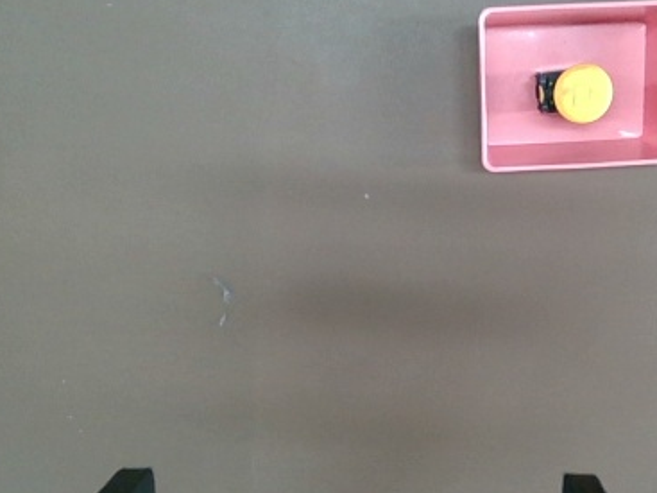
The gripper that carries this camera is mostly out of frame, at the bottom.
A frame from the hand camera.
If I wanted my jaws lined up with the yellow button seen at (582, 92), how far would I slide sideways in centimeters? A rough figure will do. Right by 13 centimeters
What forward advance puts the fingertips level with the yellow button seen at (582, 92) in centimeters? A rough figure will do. 31 centimeters
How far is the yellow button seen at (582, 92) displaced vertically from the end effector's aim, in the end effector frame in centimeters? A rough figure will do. Up by 12 centimeters
